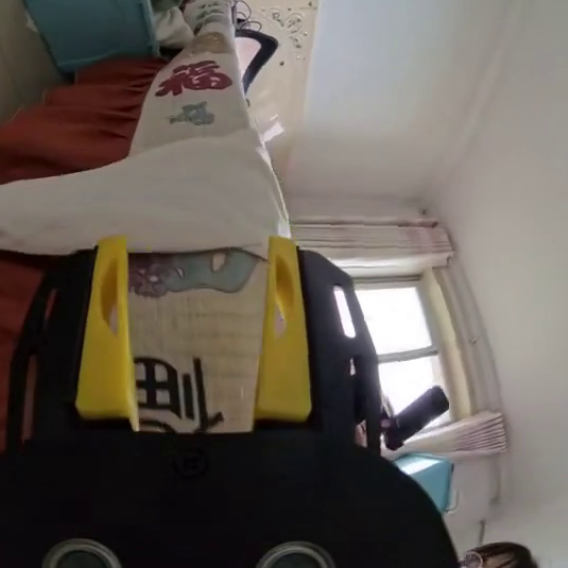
Is the surface at (269, 93) set back farther from the camera than the surface at (443, 181)?

no

If I drew a straight line from the surface at (443, 181) to the surface at (437, 104), how long would it be? A rough figure will do.

0.8m

Say the depth of the surface at (273, 142). A rough figure will do.

2.2m

What's the depth of the surface at (310, 208) in this frame? A rough figure will do.

2.7m

Please tell me the depth of the surface at (362, 190) as seen from the camera. A rough figure will do.

2.8m

What's the camera depth reading for the surface at (437, 104)? A rough figure will do.

2.0m

Say the depth of the surface at (44, 54). A rough figure will do.

0.3m

Q: distance between the surface at (44, 54) and the surface at (310, 208)? A rough figure will do.

2.5m

